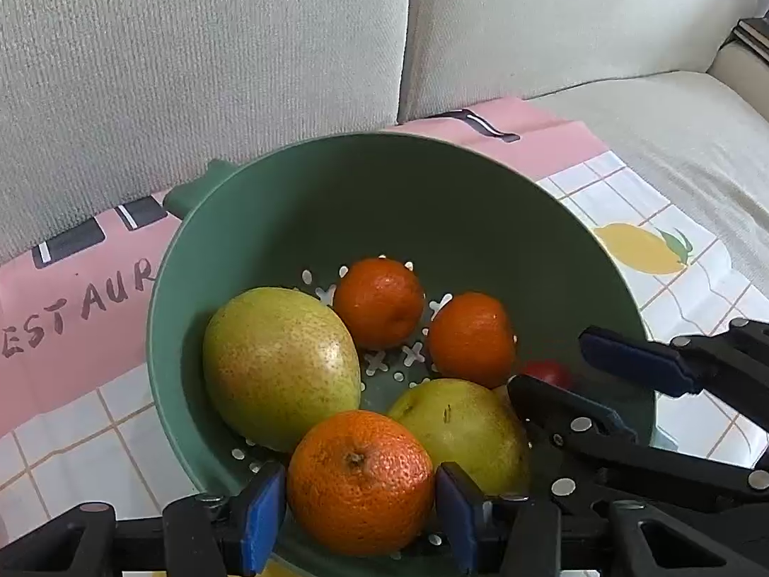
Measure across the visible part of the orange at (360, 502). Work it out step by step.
Real size ≈ 4.0 cm
Edge pixels: (360, 410), (360, 555)
Apparent size = 555 - 410 = 145 px
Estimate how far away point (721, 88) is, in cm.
63.6
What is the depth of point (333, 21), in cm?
30.8
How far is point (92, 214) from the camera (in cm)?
28.9
